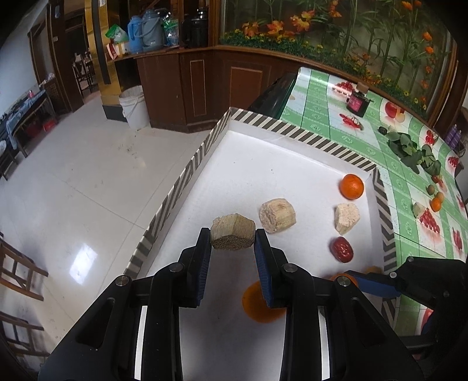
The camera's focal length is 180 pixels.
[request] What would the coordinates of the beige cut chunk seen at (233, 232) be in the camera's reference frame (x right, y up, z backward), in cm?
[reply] (0.1, -2.4, -10.6)
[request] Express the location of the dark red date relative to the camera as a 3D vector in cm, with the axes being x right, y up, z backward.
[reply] (10.3, -5.4, -14.0)
